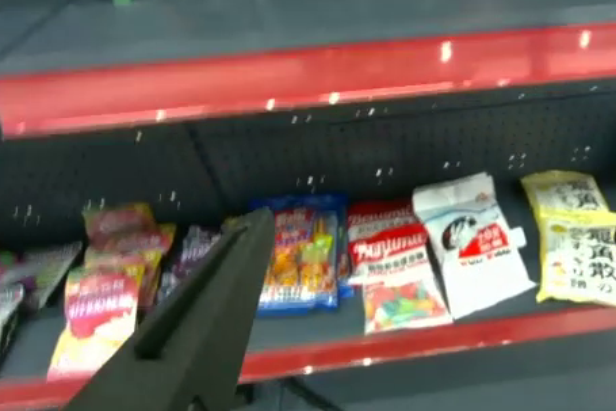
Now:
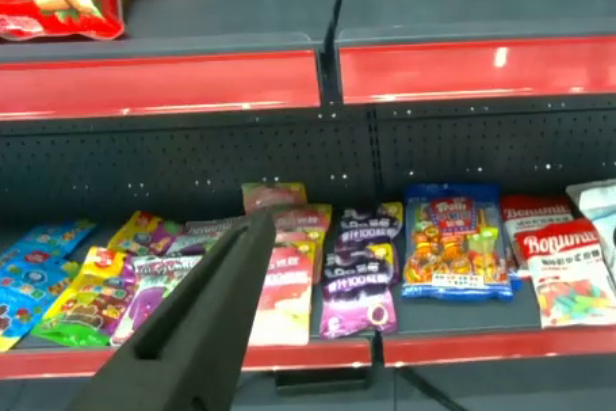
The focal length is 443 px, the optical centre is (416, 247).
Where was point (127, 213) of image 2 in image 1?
out of view
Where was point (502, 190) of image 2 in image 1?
[352, 197]
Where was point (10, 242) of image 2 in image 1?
out of view
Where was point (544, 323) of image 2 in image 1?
[368, 329]
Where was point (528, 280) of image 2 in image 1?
[358, 287]
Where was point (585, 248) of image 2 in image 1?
[411, 251]
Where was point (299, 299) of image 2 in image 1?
[118, 324]
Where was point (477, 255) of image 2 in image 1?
[306, 265]
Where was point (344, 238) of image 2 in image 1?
[184, 257]
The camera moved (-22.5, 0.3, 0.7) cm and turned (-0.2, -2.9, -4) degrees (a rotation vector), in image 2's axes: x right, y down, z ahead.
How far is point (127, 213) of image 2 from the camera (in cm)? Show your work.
Same point in image 1: out of view, so can't triangulate
Depth by eye ~ 80.3 cm
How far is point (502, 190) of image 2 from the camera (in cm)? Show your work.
Same point in image 1: (352, 197)
Lens distortion: small
Without the rotation = (352, 197) rotated by (0.2, 2.9, 4) degrees = (378, 192)
Shift in x = 378 - 502 = -124 px
Pixels from centre = 378 - 416 = -38 px
Depth = (focal length * move right - pixels from centre * move ahead) / shift = (443 * (-22.5) - (-38) * 0.7) / (-124) = (-9967.5 - (-26.6)) / (-124) = -9940.9 / (-124) = 80.2 cm
